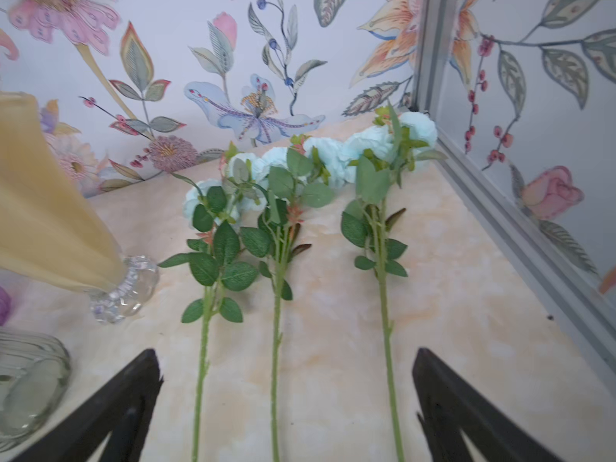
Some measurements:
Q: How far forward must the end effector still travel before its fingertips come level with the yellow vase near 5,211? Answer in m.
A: 0.117 metres.
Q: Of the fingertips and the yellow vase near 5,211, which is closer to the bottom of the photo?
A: The fingertips.
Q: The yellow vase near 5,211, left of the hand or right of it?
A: Left.
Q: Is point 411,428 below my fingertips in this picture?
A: Yes.
